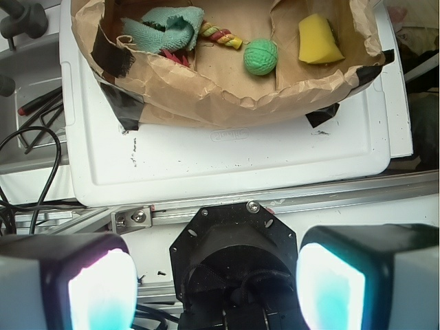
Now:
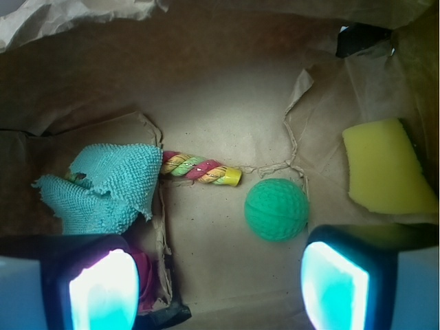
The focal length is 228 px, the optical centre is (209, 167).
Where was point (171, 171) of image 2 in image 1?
[202, 32]
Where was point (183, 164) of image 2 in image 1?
[210, 28]
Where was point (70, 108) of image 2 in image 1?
out of view
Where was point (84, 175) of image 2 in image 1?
[153, 22]
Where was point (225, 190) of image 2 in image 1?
[231, 52]
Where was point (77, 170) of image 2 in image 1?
[147, 19]
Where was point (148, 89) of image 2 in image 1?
out of view
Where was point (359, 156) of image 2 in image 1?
[305, 34]
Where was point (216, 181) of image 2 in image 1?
[228, 42]
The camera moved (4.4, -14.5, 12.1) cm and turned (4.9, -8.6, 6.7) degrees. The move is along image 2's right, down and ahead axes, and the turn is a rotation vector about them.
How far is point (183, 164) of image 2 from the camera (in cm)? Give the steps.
In image 1: (210, 28)
Lens distortion: too large to triangulate
Depth ≈ 15.9 cm
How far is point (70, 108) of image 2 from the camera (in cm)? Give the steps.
In image 1: out of view, so can't triangulate
Depth ≈ 17.1 cm
